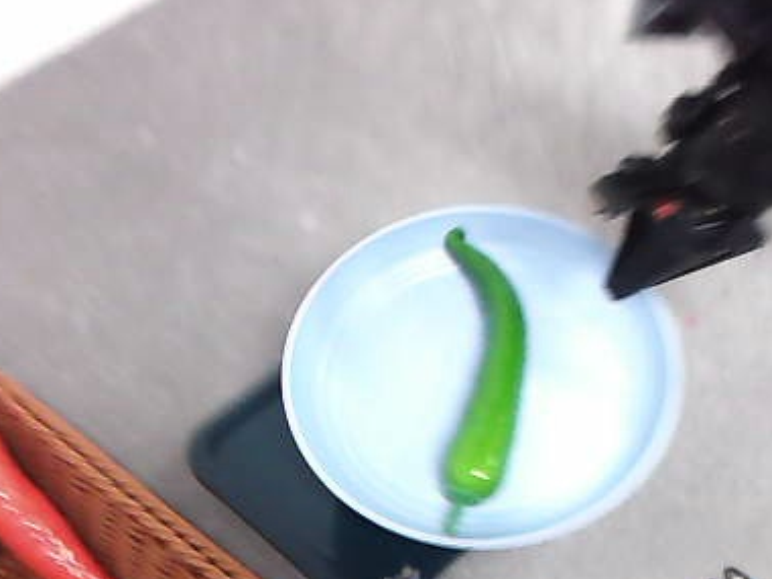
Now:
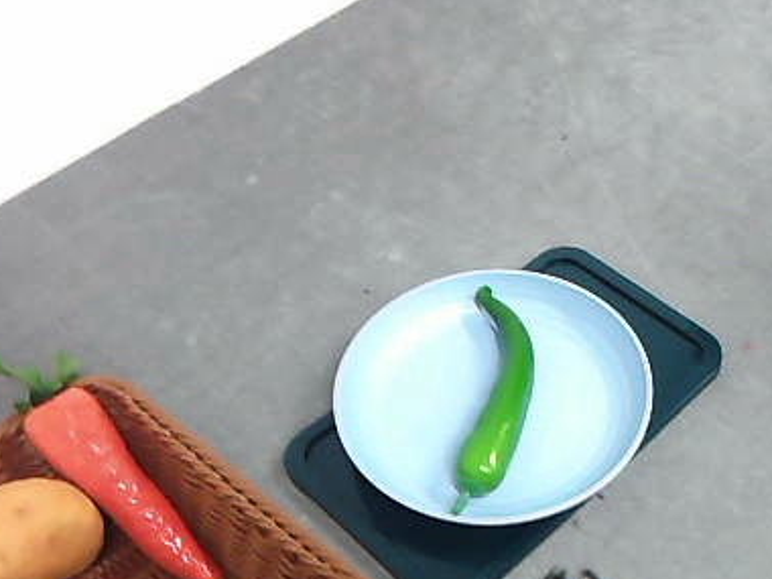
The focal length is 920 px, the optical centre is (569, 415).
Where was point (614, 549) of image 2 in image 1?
[553, 546]
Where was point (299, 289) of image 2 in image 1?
[202, 260]
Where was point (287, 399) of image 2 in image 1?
[190, 386]
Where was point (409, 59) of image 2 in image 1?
[321, 1]
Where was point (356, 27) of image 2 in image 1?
out of view
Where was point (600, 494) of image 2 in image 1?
hidden
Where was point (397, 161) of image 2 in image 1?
[309, 115]
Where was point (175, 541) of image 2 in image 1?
[63, 553]
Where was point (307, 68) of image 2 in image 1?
[207, 8]
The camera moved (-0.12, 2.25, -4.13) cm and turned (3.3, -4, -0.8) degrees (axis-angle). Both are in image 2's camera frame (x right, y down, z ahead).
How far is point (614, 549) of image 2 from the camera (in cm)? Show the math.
Same point in image 1: (553, 546)
Lens distortion: small
Corrected for the turn = (553, 546) rotated by (-3.3, 4, 0.8) degrees = (615, 601)
Shift in y = 601 - 549 = 52 px
Pixels from centre = 601 - 415 = 186 px
Depth = (focal length * move down - pixels from centre * move ahead) / shift = (920 * 2.25 - 186 * (-4.13)) / 52 = (2070 - (-768.18)) / 52 = 2838.18 / 52 = 54.6 cm
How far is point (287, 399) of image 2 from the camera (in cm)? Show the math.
Same point in image 1: (190, 386)
Lens distortion: small
Corrected for the turn = (190, 386) rotated by (-3.3, 4, 0.8) degrees = (263, 434)
Shift in y = 434 - 399 = 35 px
Pixels from centre = 434 - 415 = 19 px
Depth = (focal length * move down - pixels from centre * move ahead) / shift = (920 * 2.25 - 19 * (-4.13)) / 35 = (2070 - (-78.47)) / 35 = 2148.47 / 35 = 61.4 cm
